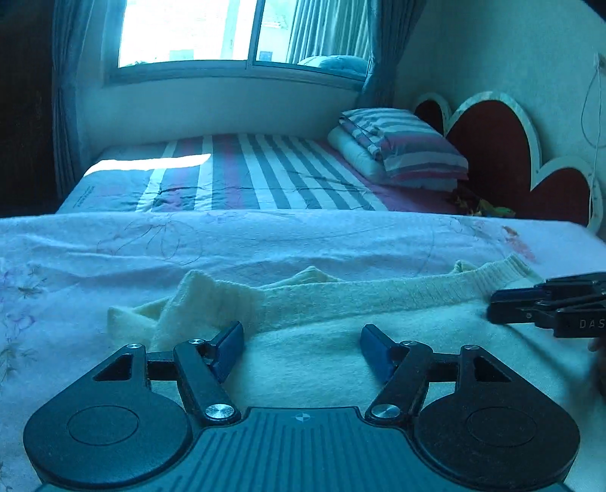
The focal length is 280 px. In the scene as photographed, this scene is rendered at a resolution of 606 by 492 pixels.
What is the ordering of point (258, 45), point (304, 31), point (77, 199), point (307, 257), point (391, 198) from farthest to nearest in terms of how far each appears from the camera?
1. point (304, 31)
2. point (258, 45)
3. point (391, 198)
4. point (77, 199)
5. point (307, 257)

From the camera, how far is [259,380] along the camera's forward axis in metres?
0.138

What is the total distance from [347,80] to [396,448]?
1.973m

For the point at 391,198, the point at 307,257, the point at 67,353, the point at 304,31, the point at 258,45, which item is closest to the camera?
the point at 67,353

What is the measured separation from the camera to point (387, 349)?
11.5cm

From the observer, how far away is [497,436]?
4.4 cm

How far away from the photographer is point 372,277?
227 mm

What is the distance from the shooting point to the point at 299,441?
0.053 metres

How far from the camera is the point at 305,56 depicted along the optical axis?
8.295 ft

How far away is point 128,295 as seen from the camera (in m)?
0.169

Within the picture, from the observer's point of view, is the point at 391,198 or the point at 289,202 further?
the point at 391,198

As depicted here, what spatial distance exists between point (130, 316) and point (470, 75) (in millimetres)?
1998

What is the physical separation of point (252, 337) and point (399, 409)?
0.113m

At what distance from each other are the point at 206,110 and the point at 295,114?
558mm

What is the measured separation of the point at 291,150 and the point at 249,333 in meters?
1.453

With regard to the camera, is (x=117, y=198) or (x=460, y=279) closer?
(x=460, y=279)

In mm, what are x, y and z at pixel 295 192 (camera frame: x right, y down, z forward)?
(-28, -257, 1028)

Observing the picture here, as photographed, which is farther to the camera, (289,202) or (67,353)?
(289,202)

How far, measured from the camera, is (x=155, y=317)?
15.7 cm

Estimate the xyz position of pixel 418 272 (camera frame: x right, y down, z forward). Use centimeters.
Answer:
(10.5, 0.9, 24.3)

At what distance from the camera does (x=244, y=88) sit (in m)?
1.424

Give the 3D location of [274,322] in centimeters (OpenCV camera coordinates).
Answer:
(-1.8, 3.7, 17.2)

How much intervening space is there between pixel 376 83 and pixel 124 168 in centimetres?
155.4
